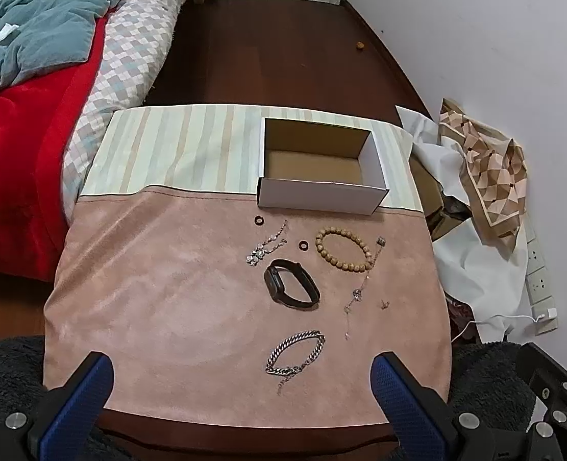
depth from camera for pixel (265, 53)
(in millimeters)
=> ~1463 mm
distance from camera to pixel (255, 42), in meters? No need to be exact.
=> ~1.52 m
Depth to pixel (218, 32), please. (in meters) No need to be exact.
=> ~1.55 m
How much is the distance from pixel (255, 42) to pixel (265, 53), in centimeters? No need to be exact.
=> ~14 cm
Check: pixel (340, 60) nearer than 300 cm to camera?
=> yes
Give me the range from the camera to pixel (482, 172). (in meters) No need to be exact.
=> ~0.85 m
